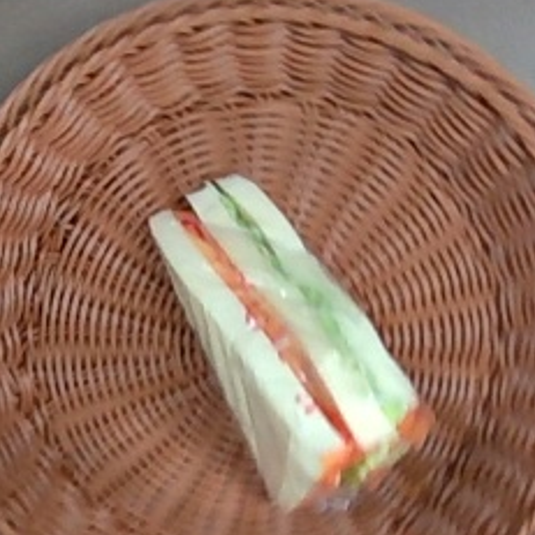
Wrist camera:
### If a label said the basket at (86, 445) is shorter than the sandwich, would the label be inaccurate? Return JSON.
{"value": "yes"}

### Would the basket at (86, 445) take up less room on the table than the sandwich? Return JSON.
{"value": "no"}

